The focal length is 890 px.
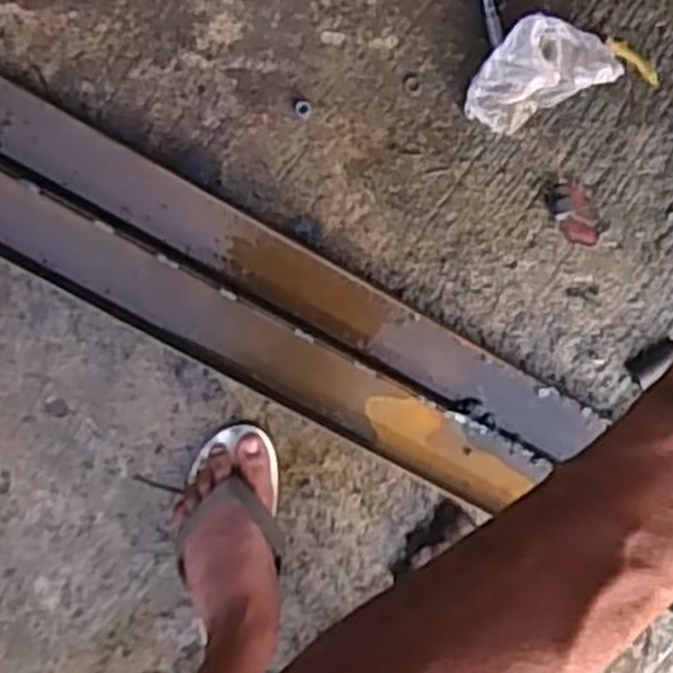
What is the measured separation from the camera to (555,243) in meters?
0.940

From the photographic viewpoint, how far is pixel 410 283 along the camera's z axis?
939 millimetres

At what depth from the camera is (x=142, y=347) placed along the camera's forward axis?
3.081 ft

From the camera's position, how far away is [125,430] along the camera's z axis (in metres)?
0.962

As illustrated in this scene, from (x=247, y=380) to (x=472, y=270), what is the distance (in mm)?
259

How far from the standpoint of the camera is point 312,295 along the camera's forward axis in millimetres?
916

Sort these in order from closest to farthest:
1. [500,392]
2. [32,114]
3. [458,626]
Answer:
[458,626], [32,114], [500,392]

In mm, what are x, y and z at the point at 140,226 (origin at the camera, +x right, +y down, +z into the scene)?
(-185, -109, 873)

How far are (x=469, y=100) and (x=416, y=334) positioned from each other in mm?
252

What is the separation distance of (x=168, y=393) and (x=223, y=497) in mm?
120

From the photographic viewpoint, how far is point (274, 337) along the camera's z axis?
91.4cm

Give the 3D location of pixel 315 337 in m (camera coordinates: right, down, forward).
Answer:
(-0.019, -0.003, 0.923)

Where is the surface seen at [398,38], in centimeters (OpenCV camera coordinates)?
(6.4, -30.7, 88.2)

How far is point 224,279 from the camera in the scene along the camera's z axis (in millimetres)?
894

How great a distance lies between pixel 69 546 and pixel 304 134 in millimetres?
482

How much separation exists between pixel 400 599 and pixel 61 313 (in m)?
0.706

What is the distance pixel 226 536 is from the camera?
92.7 centimetres

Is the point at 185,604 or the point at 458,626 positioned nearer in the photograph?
the point at 458,626

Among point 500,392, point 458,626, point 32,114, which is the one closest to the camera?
point 458,626

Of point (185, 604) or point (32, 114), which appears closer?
point (32, 114)

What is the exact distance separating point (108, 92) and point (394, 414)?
0.439 meters

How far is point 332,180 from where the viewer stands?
0.914 m

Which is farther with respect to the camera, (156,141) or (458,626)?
(156,141)
